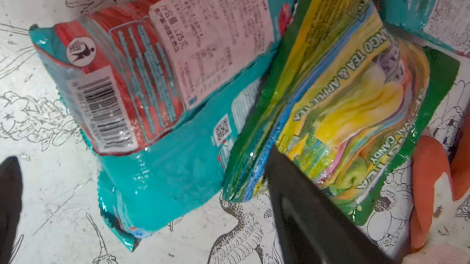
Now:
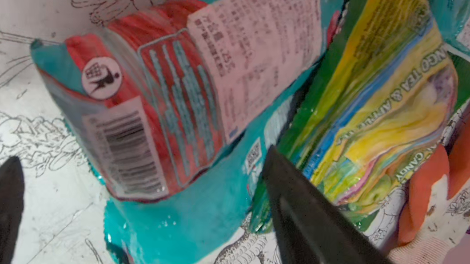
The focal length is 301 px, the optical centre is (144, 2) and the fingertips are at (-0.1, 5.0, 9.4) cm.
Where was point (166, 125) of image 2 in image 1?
[132, 89]
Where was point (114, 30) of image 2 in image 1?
[92, 18]
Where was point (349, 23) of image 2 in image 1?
[300, 14]
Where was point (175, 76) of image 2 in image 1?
[138, 51]
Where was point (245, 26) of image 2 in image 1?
[196, 13]
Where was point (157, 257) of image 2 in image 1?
[138, 213]
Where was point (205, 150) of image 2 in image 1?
[168, 112]
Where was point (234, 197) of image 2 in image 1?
[205, 165]
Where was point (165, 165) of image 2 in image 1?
[133, 122]
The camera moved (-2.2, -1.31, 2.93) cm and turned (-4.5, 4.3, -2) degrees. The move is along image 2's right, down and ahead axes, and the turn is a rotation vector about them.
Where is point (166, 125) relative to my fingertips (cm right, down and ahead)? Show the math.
In image 1: (132, 89)
Lens distortion: small
Without the rotation = (132, 89) rotated by (4.5, -4.3, 2) degrees = (107, 63)
Disparity in y = 63 − 125 = -62 px
Pixels from centre = 63 − 2 = 61 px
Depth = (focal length × move down − pixels from centre × move ahead) ÷ disparity = (301 × (-1.31) − 61 × 2.93) ÷ (-62) = (-394.31 − 178.73) ÷ (-62) = -573.04 ÷ (-62) = 9.2 cm
Right of the camera ≈ 0.7 cm
Down from the camera ≈ 3.5 cm
Offset = (right, down, depth) − fingertips = (0.7, 3.5, 9.2) − (-0.1, 5.0, 9.4) = (0.8, -1.5, -0.2) cm
Between the fingers? maybe
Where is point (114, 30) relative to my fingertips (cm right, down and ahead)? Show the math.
In image 1: (92, 18)
Lens distortion: small
Without the rotation = (92, 18) rotated by (4.5, -4.3, 2) degrees = (68, -8)
Disparity in x = 68 − 114 = -46 px
Pixels from centre = 68 − 144 = -76 px
Depth = (focal length × move right − pixels from centre × move ahead) ÷ disparity = (301 × (-2.2) − (-76) × 2.93) ÷ (-46) = (-662.2 − (-222.68)) ÷ (-46) = -439.52 ÷ (-46) = 9.6 cm
Right of the camera = (x − centre x) × depth ÷ focal length = (114 − 144) × 9.6 ÷ 301 = -1.0 cm
Down from the camera = (y − centre y) × depth ÷ focal length = (30 − 2) × 9.6 ÷ 301 = 0.9 cm
Offset = (right, down, depth) − fingertips = (-1.0, 0.9, 9.6) − (-0.1, 5.0, 9.4) = (-0.9, -4.1, 0.2) cm
Between the fingers? no
